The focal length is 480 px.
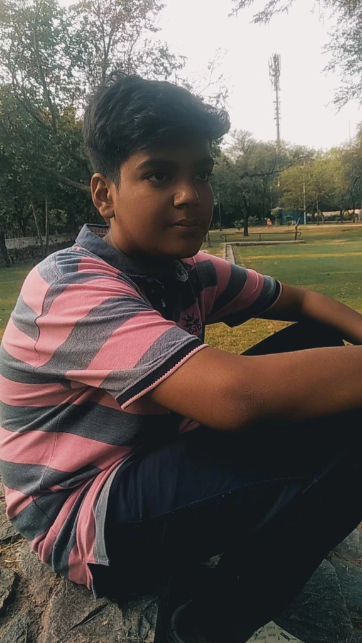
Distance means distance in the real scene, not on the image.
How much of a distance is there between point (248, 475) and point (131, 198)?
65 cm

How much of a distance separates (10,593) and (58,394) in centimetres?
62

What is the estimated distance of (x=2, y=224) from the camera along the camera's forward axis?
1692 cm

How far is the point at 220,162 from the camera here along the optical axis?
74.4 ft

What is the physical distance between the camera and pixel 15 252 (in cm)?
1614

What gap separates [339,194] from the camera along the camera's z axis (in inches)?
954

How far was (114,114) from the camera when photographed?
1108mm

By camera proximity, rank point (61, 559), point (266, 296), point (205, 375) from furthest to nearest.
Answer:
point (266, 296) > point (61, 559) > point (205, 375)

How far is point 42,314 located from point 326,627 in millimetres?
1014

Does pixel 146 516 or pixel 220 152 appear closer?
pixel 146 516

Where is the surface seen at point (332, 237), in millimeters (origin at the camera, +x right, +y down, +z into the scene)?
(6298, -3522, 19891)

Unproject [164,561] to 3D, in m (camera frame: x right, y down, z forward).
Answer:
(-0.03, 0.50, 1.00)

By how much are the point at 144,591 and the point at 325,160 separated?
3107 cm

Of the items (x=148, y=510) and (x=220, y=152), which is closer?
(x=148, y=510)

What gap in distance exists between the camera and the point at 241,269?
63.7 inches

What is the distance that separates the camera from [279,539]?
0.94 meters

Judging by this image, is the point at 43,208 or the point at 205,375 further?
the point at 43,208

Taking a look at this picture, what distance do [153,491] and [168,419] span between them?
169mm

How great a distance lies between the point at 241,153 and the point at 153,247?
26.2 m

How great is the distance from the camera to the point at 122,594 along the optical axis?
1146 mm

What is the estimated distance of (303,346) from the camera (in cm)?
143

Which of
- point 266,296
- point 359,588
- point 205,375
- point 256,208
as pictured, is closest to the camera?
point 205,375

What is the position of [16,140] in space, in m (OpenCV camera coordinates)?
(-3.74, -4.12, 10.85)
